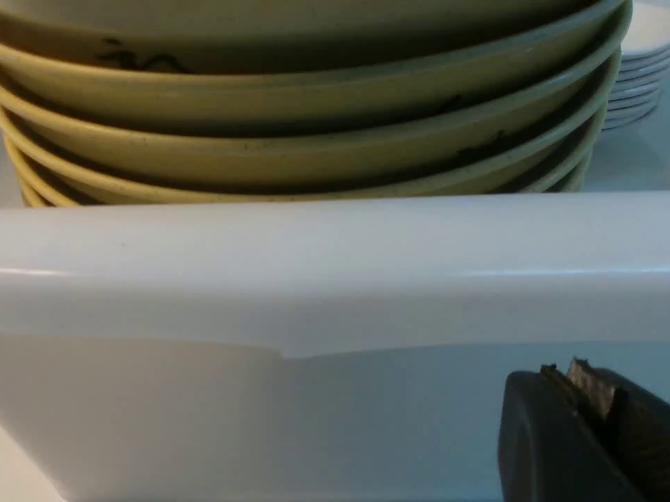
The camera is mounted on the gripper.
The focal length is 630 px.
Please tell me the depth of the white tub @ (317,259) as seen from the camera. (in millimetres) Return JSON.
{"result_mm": 105}
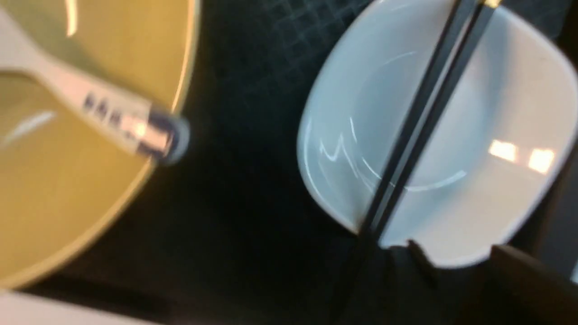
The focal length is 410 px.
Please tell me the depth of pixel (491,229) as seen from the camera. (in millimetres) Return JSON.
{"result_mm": 215}
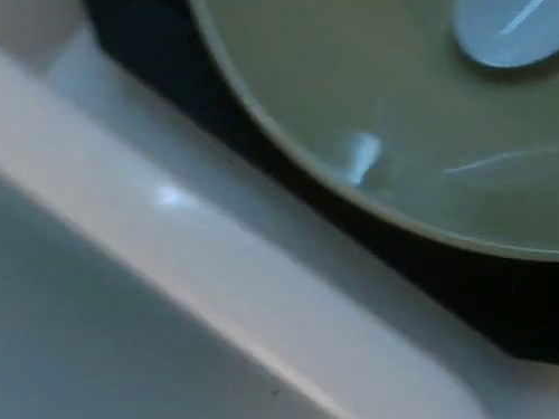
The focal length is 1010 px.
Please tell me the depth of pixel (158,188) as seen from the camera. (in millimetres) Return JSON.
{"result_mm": 204}
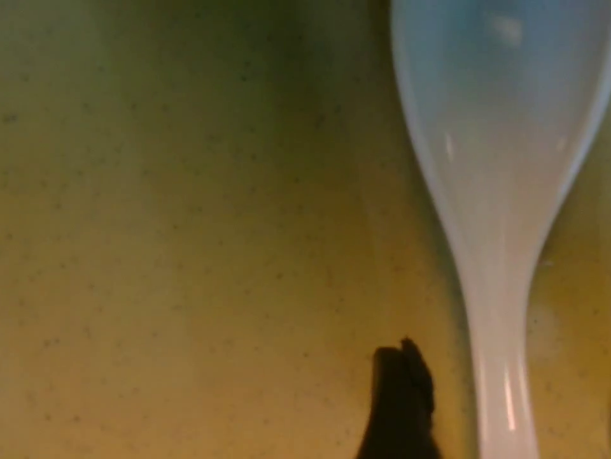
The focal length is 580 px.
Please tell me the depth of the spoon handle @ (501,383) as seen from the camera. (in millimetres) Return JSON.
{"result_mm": 147}
